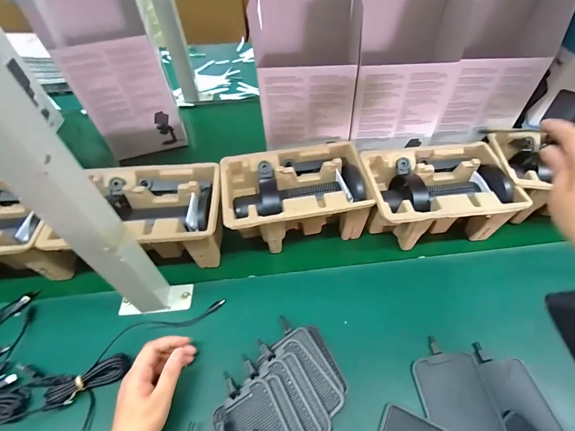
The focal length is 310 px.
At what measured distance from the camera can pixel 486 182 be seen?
18.67 inches

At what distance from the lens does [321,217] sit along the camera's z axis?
527 millimetres

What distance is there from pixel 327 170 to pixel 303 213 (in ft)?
0.352

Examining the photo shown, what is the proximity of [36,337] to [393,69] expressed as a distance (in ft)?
2.081

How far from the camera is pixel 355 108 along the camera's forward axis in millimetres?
506

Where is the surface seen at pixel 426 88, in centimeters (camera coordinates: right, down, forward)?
(22.0, -20.2, 47.6)

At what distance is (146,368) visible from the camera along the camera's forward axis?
36.4cm

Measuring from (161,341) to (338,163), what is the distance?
0.353 m

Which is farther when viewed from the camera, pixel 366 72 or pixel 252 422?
pixel 366 72

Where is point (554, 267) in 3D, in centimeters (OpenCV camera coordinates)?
(38.2, 7.3, 42.0)

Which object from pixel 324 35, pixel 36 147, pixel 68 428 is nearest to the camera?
pixel 36 147

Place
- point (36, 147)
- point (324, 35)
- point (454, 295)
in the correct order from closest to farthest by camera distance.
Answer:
point (36, 147), point (454, 295), point (324, 35)

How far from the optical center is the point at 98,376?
404 mm

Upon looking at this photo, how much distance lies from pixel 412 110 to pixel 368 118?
0.073m

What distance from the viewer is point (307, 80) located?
0.471 m

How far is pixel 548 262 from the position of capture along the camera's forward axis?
0.429m

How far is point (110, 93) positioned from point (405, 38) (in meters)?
0.518

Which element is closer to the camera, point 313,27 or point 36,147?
point 36,147

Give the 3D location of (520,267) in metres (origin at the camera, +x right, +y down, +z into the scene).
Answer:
(0.350, 0.077, 0.444)

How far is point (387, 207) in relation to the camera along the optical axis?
429 millimetres

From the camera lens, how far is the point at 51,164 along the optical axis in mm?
257

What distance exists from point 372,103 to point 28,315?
23.85 inches

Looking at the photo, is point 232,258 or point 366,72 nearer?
point 366,72
